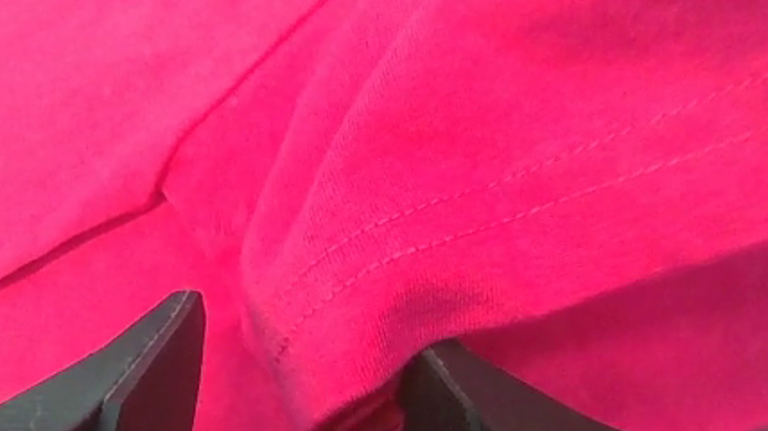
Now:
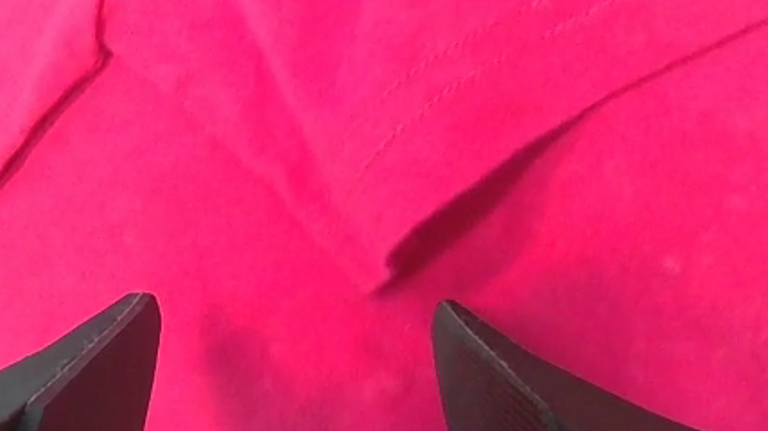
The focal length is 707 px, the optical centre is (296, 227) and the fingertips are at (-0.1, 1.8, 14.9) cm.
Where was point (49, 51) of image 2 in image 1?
[105, 176]
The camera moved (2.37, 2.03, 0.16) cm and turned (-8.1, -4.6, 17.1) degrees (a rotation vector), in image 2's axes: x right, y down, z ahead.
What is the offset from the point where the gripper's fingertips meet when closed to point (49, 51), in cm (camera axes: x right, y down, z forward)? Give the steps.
In image 1: (105, 176)
Lens distortion: small
Without the rotation = (105, 176) rotated by (8.1, 4.6, -17.1) degrees = (140, 128)
Parallax in x = 140 − 49 = 91 px
Pixels from centre = 140 − 296 = -156 px
Depth = (focal length × move right − pixels from centre × move ahead) / parallax = (707 × 2.37 − (-156) × 0.16) / 91 = (1675.59 − (-24.96)) / 91 = 1700.55 / 91 = 18.7 cm
Right of the camera = (x − centre x) × depth / focal length = (49 − 296) × 18.7 / 707 = -6.5 cm
Down from the camera = (y − centre y) × depth / focal length = (51 − 227) × 18.7 / 707 = -4.7 cm
Offset = (right, down, depth) − fingertips = (-6.5, -4.7, 18.7) − (-0.1, 1.8, 14.9) = (-6.4, -6.5, 3.8) cm
If I closed now, would that point be between the fingertips? no
